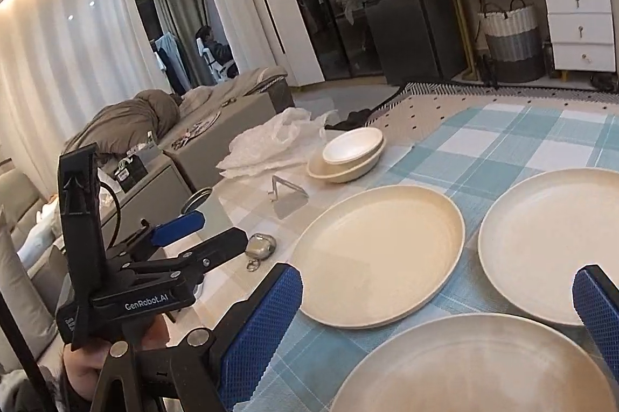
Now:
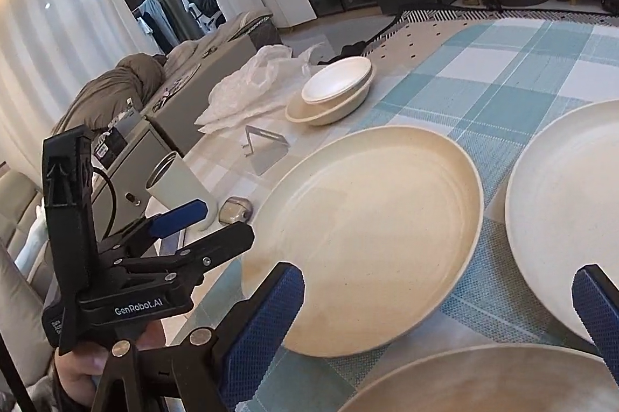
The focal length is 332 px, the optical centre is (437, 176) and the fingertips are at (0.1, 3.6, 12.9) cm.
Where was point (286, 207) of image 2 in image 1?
[313, 247]
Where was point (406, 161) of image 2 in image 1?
[412, 211]
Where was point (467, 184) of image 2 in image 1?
[455, 225]
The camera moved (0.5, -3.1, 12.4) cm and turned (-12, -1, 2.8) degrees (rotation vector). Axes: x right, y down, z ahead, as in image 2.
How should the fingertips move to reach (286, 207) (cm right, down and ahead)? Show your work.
In image 1: (313, 247)
Lens distortion: too large to triangulate
Depth ≈ 31.1 cm
Right of the camera ≈ -15.3 cm
Down from the camera ≈ 3.2 cm
Offset = (right, down, depth) - fingertips = (-15.3, 3.2, 31.1) - (0.1, 3.6, 12.9) = (-15.4, -0.4, 18.2) cm
Is that point where the fingertips would close? no
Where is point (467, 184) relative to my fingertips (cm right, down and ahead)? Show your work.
In image 1: (455, 225)
Lens distortion: small
Corrected for the turn = (455, 225) rotated by (12, 1, -2.8) degrees = (461, 154)
Shift in y = 154 - 184 = -30 px
Pixels from centre = 154 - 176 = -22 px
Depth = (focal length * move down - pixels from centre * move ahead) / shift = (332 * (-3.1) - (-22) * 12.4) / (-30) = (-1029.2 - (-272.8)) / (-30) = -756.4 / (-30) = 25.2 cm
Right of the camera = (x - centre x) * depth / focal length = (467 - 437) * 25.2 / 332 = 2.3 cm
Down from the camera = (y - centre y) * depth / focal length = (184 - 176) * 25.2 / 332 = 0.6 cm
Offset = (right, down, depth) - fingertips = (2.3, 0.6, 25.2) - (0.1, 3.6, 12.9) = (2.2, -3.0, 12.3) cm
Is that point where the fingertips would close? no
